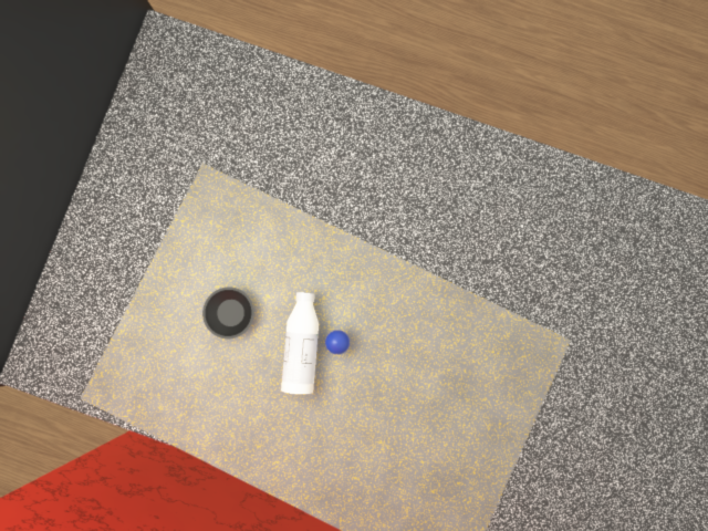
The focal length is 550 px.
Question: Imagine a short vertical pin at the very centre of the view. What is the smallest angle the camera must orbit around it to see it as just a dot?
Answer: 5 deg.

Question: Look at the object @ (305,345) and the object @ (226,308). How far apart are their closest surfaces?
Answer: 5.5 centimetres.

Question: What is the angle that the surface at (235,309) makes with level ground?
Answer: 1 deg.

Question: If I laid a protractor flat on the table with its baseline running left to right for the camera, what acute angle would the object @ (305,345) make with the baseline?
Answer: 85 deg.

